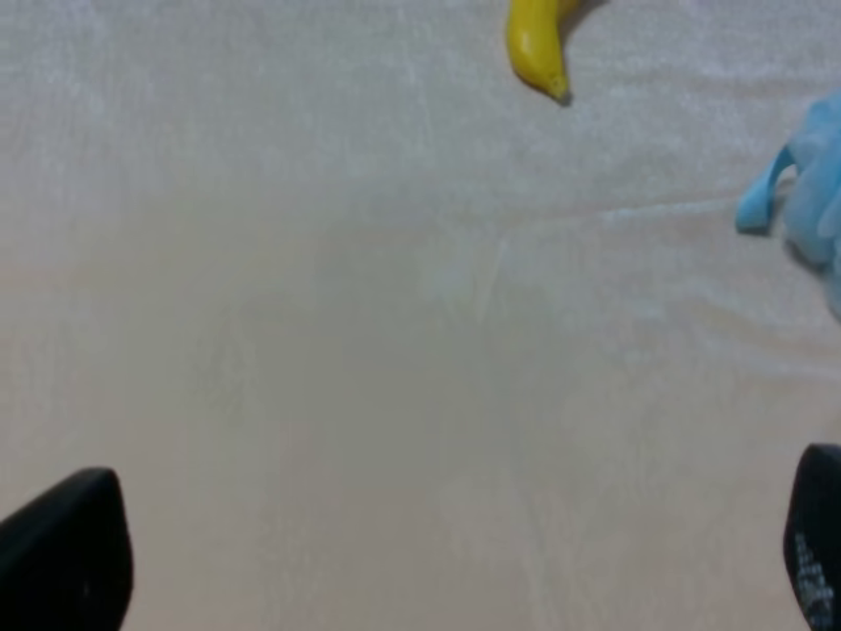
**Question:** which way to nudge the arm for the sponge seen at (804, 197), left or right
[1] left
[2] right
**Answer:** 2

**Question:** Approach-axis distance from fingertips to the sponge seen at (804, 197), please.
[1] 62.8 cm
[2] 32.8 cm
**Answer:** 2

